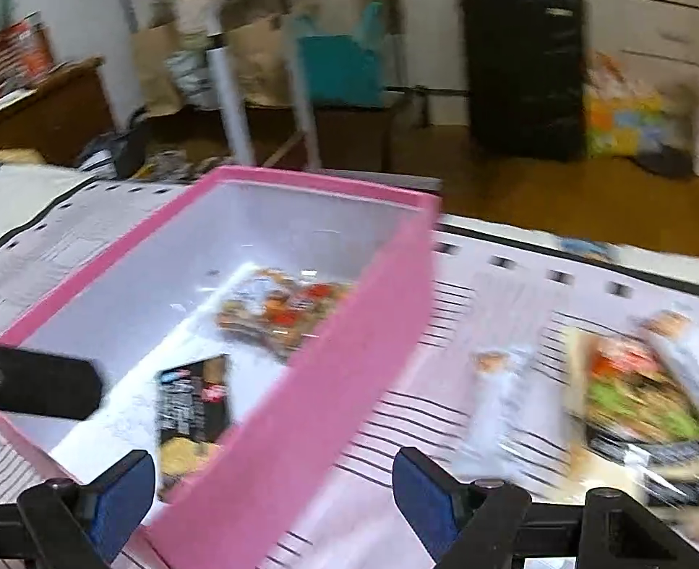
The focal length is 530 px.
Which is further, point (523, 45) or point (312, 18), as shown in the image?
point (312, 18)

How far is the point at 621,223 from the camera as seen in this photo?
50.97 inches

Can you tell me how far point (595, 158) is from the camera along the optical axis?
156.1 centimetres

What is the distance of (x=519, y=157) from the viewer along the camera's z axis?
1.590 metres

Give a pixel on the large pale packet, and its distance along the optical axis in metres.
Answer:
(661, 415), 0.287 metres

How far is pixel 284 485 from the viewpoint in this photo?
283 mm

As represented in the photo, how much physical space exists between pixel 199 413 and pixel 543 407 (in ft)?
0.795

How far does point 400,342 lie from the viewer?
379 mm

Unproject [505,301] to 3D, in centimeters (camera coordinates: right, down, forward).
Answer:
(13.2, 1.2, 44.3)

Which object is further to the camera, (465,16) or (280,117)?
(280,117)

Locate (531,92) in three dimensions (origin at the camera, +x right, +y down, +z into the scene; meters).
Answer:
(0.536, -0.556, 1.437)

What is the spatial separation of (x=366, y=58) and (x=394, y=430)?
4.551 feet

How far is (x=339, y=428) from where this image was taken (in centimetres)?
32.7

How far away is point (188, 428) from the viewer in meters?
0.357

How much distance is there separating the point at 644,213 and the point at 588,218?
187 millimetres

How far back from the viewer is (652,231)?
1.259 meters

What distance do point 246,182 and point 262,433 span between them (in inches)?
10.77

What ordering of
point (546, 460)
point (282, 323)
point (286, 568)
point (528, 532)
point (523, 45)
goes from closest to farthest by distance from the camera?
point (528, 532) → point (286, 568) → point (546, 460) → point (282, 323) → point (523, 45)
